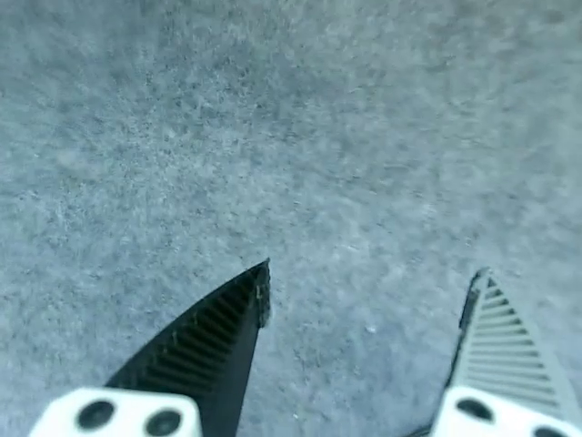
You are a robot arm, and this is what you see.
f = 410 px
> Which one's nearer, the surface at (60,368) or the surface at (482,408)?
surface at (482,408)
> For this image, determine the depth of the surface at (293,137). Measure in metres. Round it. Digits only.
0.18
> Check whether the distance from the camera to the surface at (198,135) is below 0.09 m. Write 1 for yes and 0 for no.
0
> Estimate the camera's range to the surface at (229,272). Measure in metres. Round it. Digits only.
0.20
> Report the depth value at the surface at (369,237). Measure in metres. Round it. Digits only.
0.18
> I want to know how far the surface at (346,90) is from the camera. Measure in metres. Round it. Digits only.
0.17
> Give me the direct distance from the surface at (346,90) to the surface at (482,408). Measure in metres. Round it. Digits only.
0.14
